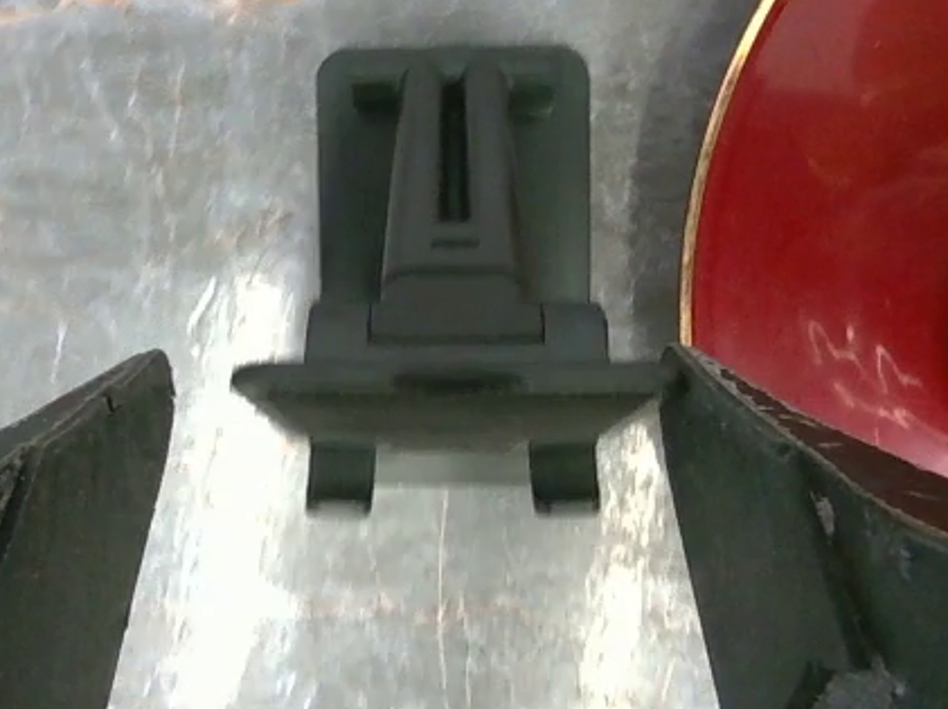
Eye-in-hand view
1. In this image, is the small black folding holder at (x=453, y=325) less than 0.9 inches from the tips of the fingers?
yep
